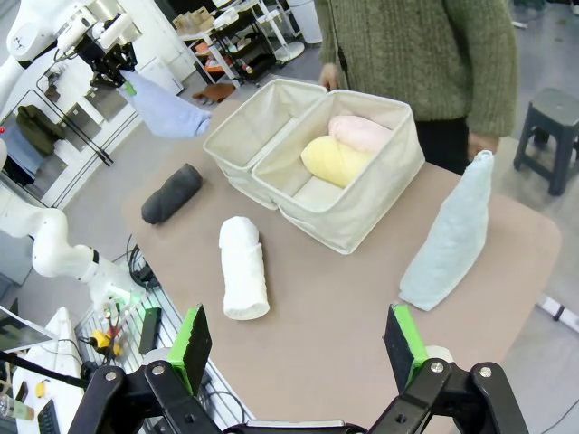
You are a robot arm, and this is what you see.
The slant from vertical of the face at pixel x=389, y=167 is 3°.
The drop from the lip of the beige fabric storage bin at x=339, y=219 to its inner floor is 13.5 centimetres.
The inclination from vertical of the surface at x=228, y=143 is 2°.
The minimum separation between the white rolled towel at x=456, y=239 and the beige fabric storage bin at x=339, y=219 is 11.8 centimetres.
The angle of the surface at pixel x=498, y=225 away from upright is 90°.
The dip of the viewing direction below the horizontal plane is 47°.
